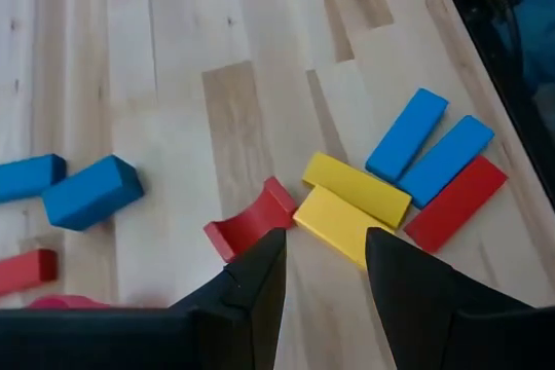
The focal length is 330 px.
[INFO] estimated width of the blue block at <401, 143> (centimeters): 2.5
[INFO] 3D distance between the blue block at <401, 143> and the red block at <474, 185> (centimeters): 5.6
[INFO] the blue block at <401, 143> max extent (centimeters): 7.6
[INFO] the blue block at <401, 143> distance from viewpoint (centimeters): 24.0
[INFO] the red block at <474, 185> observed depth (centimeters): 22.4
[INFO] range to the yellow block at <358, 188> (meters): 0.233
